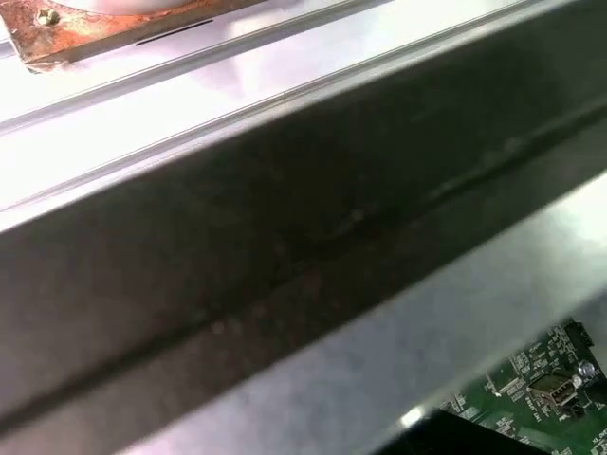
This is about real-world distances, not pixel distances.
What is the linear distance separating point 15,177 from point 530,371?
266mm

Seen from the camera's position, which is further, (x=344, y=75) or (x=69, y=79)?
(x=344, y=75)

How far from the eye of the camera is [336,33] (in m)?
0.22

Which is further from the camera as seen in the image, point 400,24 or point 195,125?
point 400,24

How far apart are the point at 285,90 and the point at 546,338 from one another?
7.42 inches

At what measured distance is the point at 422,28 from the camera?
232 millimetres

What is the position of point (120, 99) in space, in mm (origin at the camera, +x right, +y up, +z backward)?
(-93, 68, -192)

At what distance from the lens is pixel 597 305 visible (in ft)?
0.69

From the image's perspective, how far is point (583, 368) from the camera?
18.7 centimetres

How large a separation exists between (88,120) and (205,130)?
0.06 metres

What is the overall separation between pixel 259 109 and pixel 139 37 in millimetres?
72

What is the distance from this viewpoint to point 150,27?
196 millimetres

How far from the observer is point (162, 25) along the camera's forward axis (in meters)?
0.20

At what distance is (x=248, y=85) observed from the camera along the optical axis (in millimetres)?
206

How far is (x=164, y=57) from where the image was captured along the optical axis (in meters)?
0.20

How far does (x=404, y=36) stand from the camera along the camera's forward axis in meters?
0.23

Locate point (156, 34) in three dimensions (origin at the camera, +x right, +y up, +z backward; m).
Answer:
(-0.078, 0.105, -0.199)

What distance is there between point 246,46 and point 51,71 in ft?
0.33

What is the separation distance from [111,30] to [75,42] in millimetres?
18

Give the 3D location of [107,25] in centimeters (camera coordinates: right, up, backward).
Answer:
(-9.8, 10.4, -18.8)
